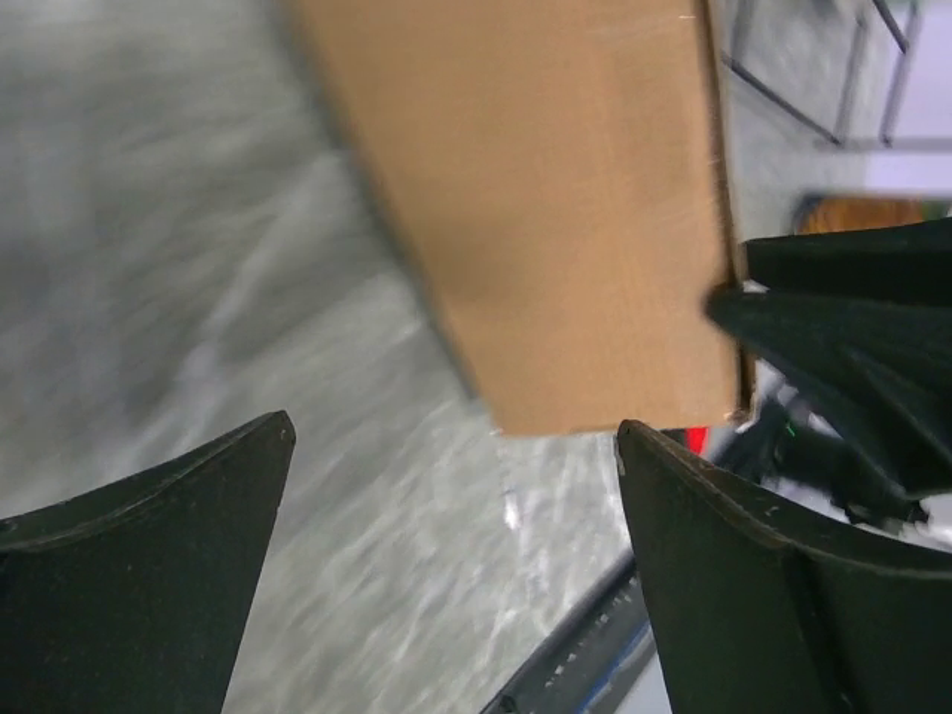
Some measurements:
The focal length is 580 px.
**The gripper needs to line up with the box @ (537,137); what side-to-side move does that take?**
23 mm to the right

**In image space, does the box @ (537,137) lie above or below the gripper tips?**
above

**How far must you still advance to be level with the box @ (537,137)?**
68 mm

